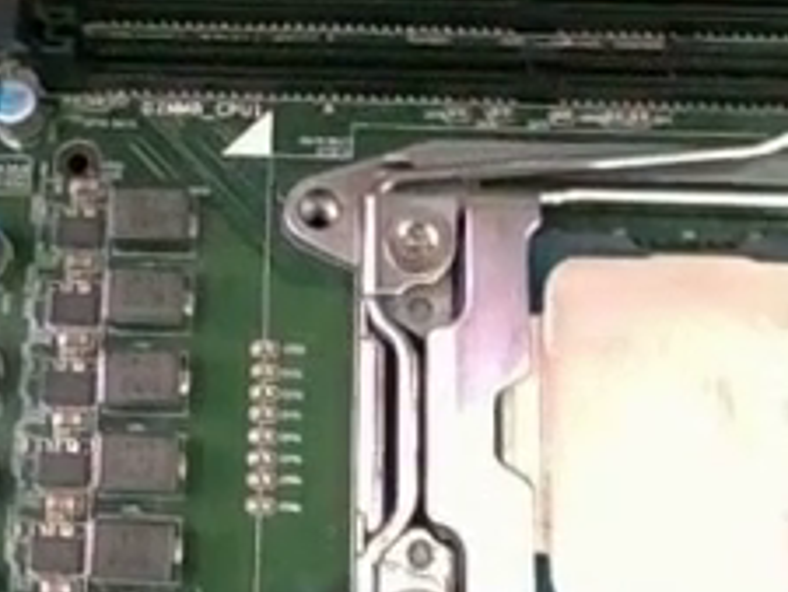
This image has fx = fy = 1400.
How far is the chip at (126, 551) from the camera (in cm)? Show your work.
True size: about 1.1 cm
Opposite edges: (89, 551), (180, 551)
Size in pixels = 180 - 89 = 91 px
Depth = focal length * true size / size in pixels = 1400 * 1.1 / 91 = 16.9 cm
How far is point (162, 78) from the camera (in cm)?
18.5
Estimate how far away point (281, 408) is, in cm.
17.5
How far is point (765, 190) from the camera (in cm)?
17.6
